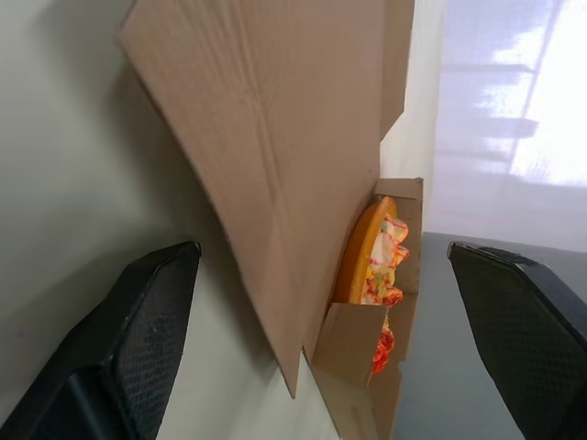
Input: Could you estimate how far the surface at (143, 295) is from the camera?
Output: 2.5 inches
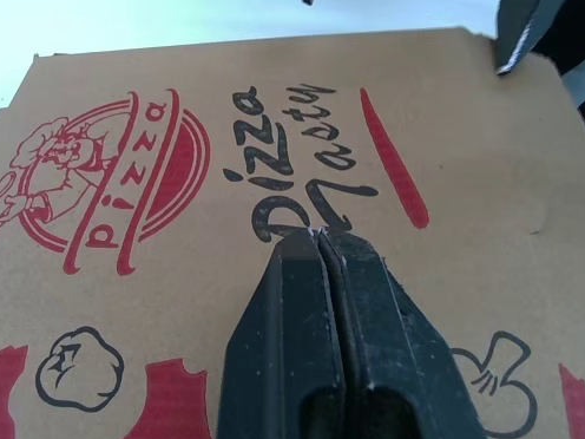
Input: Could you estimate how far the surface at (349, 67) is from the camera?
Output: 5.9 inches
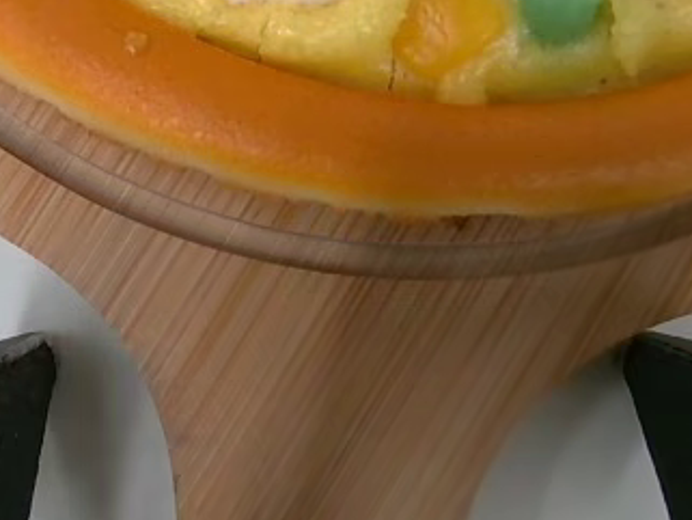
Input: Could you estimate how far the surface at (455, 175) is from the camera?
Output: 3.1 inches
